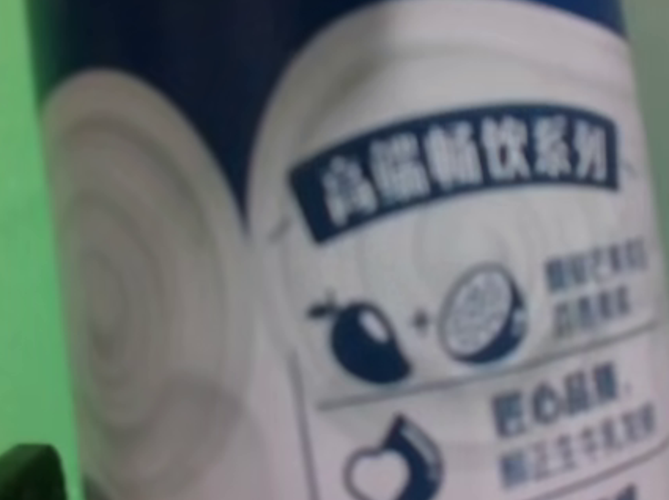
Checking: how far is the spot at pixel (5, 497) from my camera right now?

~4.5 in

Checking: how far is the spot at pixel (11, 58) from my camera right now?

~15.9 in

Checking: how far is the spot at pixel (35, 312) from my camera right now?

~15.2 in

